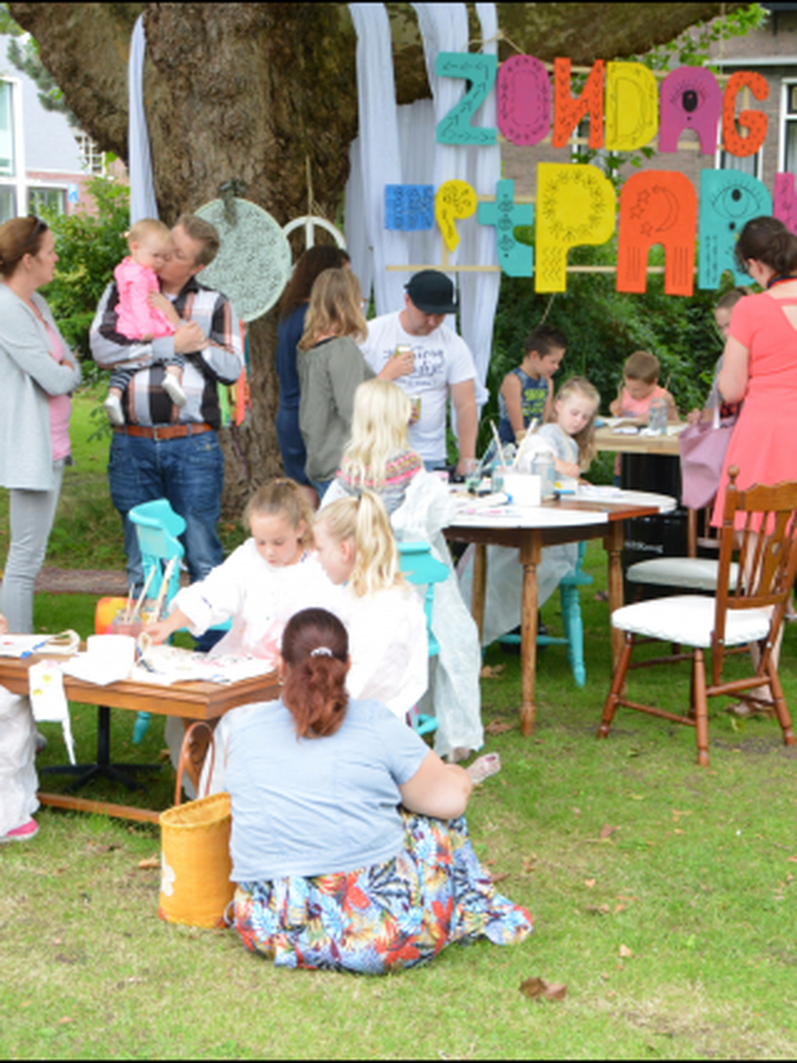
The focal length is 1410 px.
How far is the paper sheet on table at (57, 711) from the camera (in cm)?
426.2
